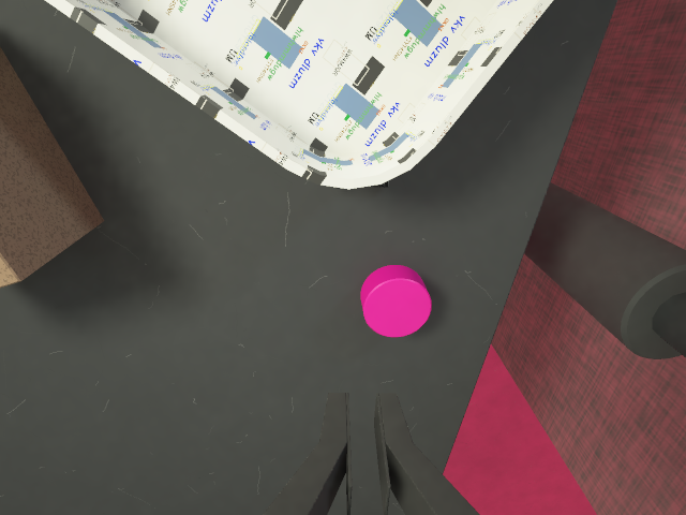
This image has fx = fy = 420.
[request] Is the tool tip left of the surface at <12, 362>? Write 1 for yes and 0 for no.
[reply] 0
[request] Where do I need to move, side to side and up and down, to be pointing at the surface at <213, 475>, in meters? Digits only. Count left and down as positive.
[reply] (0.128, 0.270)
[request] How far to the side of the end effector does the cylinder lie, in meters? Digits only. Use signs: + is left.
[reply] -0.035
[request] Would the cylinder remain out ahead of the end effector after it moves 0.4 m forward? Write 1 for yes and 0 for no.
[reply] 0
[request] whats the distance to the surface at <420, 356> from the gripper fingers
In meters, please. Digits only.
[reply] 0.243
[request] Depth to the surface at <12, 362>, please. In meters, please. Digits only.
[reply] 0.336
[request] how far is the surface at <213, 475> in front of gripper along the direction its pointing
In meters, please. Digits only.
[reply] 0.181
